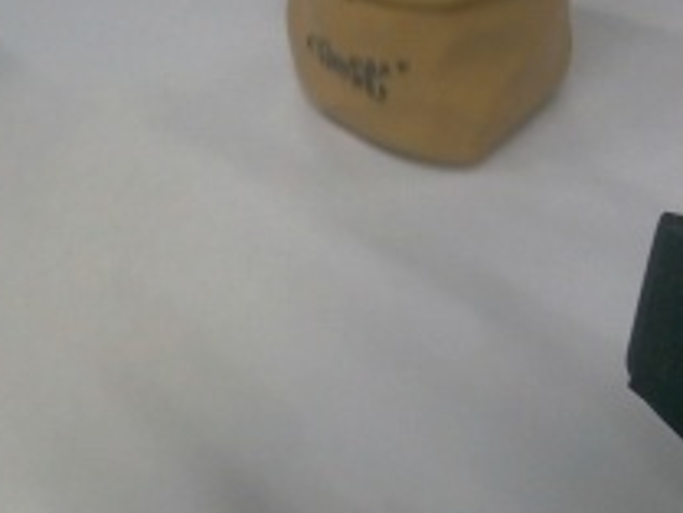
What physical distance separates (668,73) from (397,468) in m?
0.15

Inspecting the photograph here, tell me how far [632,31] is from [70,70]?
8.21 inches

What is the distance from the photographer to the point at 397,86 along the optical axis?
0.20m

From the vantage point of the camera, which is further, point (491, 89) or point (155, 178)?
point (155, 178)

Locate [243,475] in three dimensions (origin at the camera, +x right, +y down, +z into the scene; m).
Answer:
(-0.023, 0.050, 0.165)

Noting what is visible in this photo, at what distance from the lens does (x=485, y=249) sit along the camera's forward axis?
0.20 metres

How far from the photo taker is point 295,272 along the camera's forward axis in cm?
19.9

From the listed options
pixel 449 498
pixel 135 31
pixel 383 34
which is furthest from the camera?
pixel 135 31

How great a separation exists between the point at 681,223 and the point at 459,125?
0.12 metres

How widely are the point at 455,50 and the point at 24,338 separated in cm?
14.2

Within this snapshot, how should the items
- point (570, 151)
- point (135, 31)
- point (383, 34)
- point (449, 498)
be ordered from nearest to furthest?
point (449, 498) < point (383, 34) < point (570, 151) < point (135, 31)

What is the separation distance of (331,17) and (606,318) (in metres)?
0.10

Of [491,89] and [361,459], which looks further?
[491,89]

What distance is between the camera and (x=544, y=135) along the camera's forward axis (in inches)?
8.76

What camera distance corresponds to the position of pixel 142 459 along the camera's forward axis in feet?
0.56

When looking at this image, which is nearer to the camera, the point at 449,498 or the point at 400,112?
the point at 449,498

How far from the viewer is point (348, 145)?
0.752ft

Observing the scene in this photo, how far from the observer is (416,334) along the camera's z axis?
7.24 inches

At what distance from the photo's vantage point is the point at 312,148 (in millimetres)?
230

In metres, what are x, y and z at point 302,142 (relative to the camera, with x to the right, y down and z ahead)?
(-0.013, -0.038, 0.232)

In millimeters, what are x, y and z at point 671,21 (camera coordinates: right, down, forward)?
(108, -78, 250)

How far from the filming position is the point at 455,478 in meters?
0.16

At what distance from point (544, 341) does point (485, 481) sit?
0.04 m
